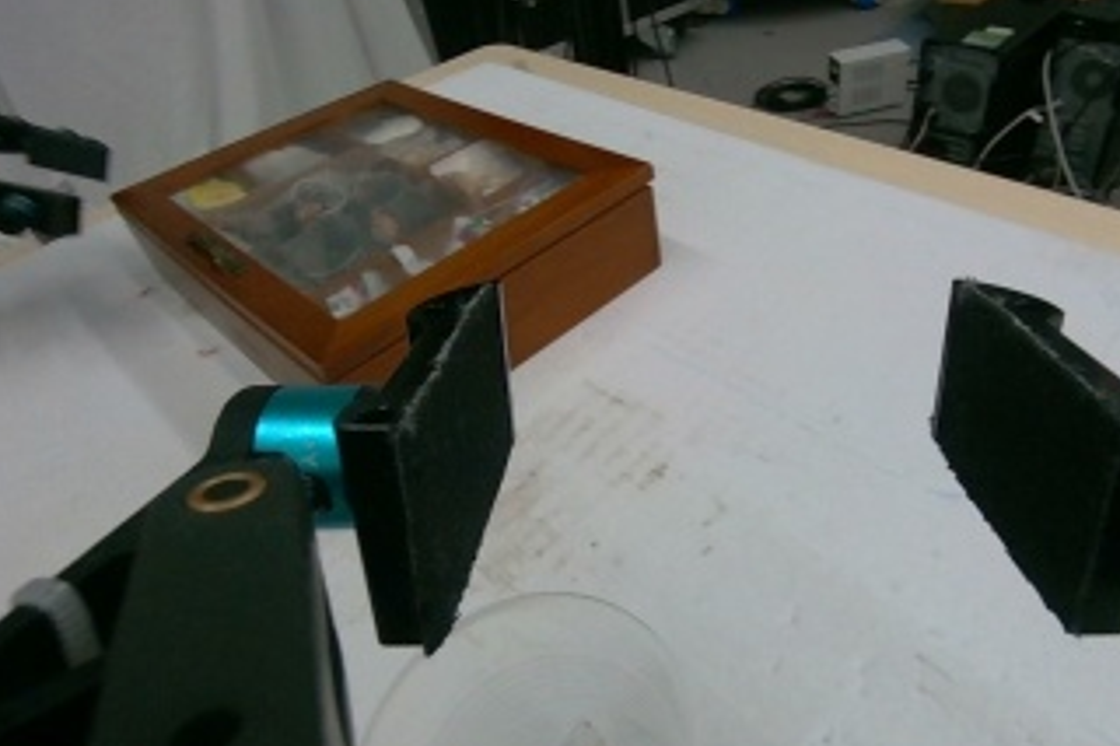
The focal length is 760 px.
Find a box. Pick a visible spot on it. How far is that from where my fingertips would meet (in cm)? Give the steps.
Where the fingertips would meet: pixel (724, 421), depth: about 11.2 cm
Box: pixel (400, 197), depth: about 42.0 cm
Forward = object depth - fingertip depth = 42.0 - 11.2 = 30.8 cm
Right of the fingertips: about -15.5 cm
Down from the fingertips: about -10.5 cm
Distance = sqrt(forward^2 + right^2 + down^2) = sqrt(30.8^2 + (-15.5)^2 + (-10.5)^2) = 36.0 cm
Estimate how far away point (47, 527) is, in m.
0.338
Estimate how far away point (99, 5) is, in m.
1.379
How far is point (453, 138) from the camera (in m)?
0.469
